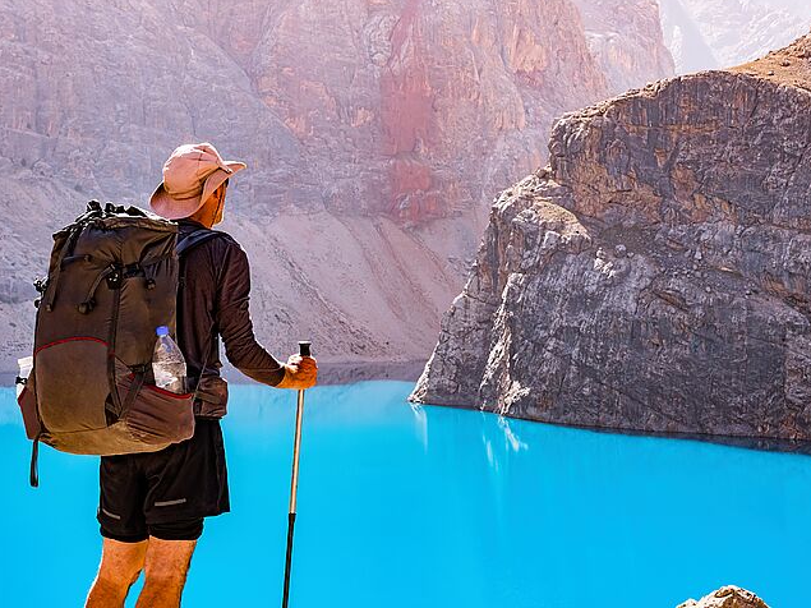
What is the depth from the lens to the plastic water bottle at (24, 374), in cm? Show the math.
Opposite edges: (22, 357), (18, 397)
True size across the line of sight ≈ 16.2 cm
Apparent size = √((22 - 18)² + (397 - 357)²) = 40 px
Focal length ≈ 1230 px
Distance = focal length × true size / apparent size = 1230 × 16.2 / 40 = 498.1 cm
